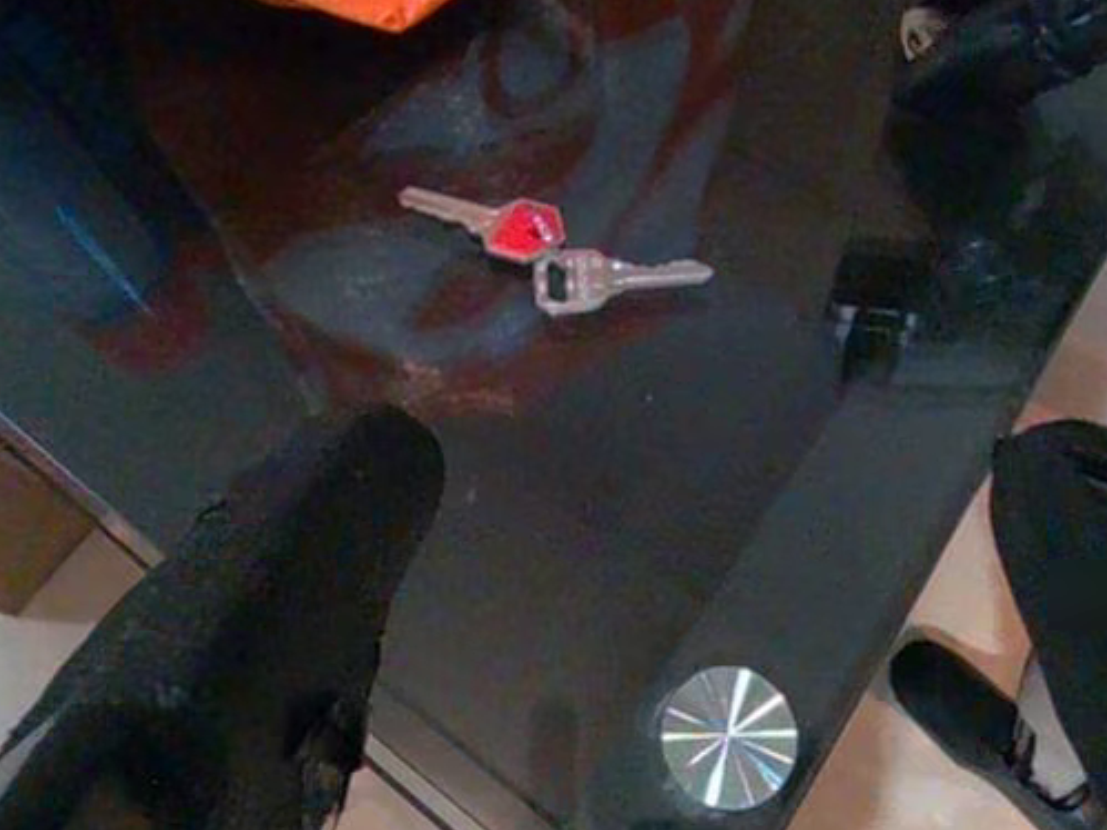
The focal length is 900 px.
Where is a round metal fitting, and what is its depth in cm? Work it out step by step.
Position in the image: (726, 737)
Edges: (722, 666), (732, 814)
Size in the image = sqrt((732 - 722)^2 + (814 - 666)^2) = 148 px
Real size ≈ 3.0 cm
Depth = focal length * real size / size in the image = 900 * 3.0 / 148 = 18.2 cm
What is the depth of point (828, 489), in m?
0.218
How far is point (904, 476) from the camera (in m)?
0.220
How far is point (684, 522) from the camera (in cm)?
21.4
